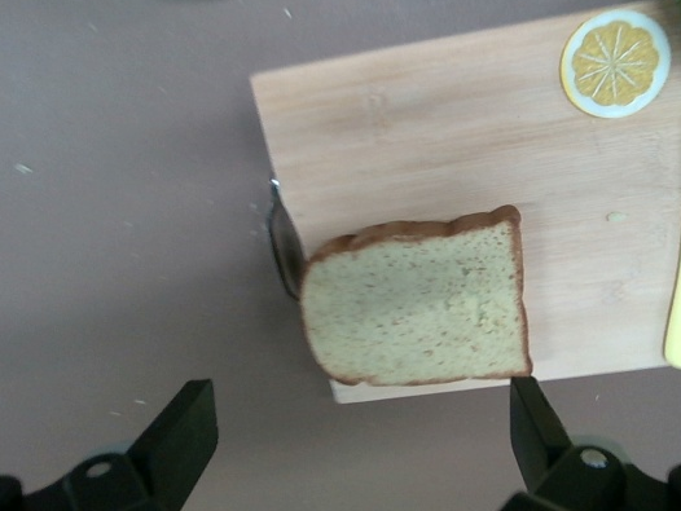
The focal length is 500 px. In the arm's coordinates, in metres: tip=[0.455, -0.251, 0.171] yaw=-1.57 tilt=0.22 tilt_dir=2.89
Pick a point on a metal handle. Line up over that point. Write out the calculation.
Metal handle: pixel (280, 246)
Where the gripper would land: (390, 213)
Gap right in the picture ≈ -0.075 m
Gap up in the picture ≈ -0.026 m
Picture right, in the arm's axes = (cos(yaw), sin(yaw)) = (cos(-1.57), sin(-1.57)) = (0.001, -1.000)
Picture up, in the arm's axes = (-sin(yaw), cos(yaw)) = (1.000, 0.001)
Move = gap right * picture right + gap up * picture up = -0.075 * (0.001, -1.000) + (-0.026) * (1.000, 0.001) = (-0.026, 0.075) m
Goal = tip + move = (0.455, -0.251) + (-0.026, 0.075) = (0.429, -0.176) m
Distance to move = sqrt((-0.026)^2 + 0.075^2) = 0.079 m
Lined up to begin with (within 0.02 m)? 0.079 >= 0.02, so no
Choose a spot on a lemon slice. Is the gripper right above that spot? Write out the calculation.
Lemon slice: pixel (614, 62)
Where the gripper would land: (390, 213)
Gap right in the picture ≈ 0.125 m
Gap up in the picture ≈ 0.092 m
Picture right, in the arm's axes = (cos(yaw), sin(yaw)) = (cos(-1.57), sin(-1.57)) = (0.001, -1.000)
Picture up, in the arm's axes = (-sin(yaw), cos(yaw)) = (1.000, 0.001)
Move = gap right * picture right + gap up * picture up = 0.125 * (0.001, -1.000) + 0.092 * (1.000, 0.001) = (0.092, -0.125) m
Goal = tip + move = (0.455, -0.251) + (0.092, -0.125) = (0.547, -0.376) m
Distance to move = sqrt(0.092^2 + (-0.125)^2) = 0.155 m
Lined up (within 0.02 m)? 0.155 >= 0.02, so no
